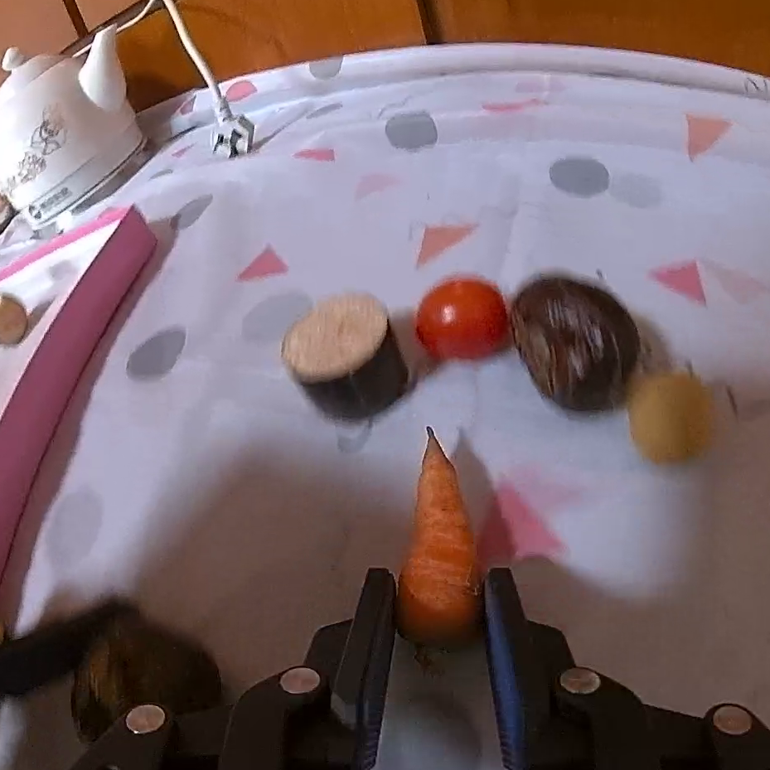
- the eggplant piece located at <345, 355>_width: 1.3in
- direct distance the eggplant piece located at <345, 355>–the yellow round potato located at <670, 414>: 3.7in
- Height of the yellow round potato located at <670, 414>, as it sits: 0.8in
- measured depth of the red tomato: 6.1in
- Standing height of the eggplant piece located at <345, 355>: 1.0in
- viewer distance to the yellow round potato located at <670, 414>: 5.0in
